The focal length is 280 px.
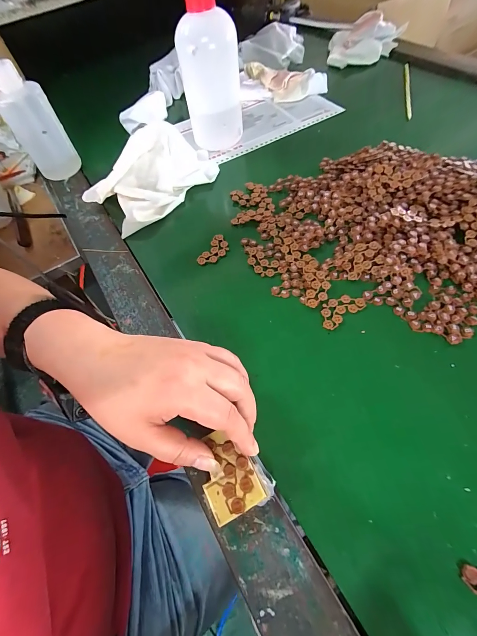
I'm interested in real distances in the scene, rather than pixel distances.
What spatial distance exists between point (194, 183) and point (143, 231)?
0.336ft

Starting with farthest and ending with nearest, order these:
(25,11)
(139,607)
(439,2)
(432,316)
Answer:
1. (439,2)
2. (25,11)
3. (139,607)
4. (432,316)

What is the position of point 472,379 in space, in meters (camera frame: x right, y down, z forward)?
(0.188, 0.050, 0.241)

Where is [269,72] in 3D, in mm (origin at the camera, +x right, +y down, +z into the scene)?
(53, -448, 520)

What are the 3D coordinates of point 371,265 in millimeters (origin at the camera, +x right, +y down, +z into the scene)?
(133, -53, 296)

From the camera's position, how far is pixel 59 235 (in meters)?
0.49

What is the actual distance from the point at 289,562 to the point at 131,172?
0.44m

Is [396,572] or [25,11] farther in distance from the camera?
[25,11]

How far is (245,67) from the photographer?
0.53 m

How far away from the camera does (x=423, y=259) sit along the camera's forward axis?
0.29 meters

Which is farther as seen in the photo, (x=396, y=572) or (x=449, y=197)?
(x=449, y=197)

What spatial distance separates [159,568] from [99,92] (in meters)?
0.99

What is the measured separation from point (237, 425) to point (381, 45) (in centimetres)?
72.0

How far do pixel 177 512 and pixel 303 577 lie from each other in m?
0.24

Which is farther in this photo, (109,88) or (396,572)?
(109,88)

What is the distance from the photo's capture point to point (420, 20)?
92.3cm

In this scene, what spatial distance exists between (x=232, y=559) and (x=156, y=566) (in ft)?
0.67

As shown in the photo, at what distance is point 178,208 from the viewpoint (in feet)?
1.25

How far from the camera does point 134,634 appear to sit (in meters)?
0.28

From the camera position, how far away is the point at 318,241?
1.053 feet

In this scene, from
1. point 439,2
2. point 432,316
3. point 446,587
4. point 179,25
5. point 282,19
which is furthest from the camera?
point 439,2

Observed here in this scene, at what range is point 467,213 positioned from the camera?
12.14 inches

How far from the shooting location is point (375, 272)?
294mm
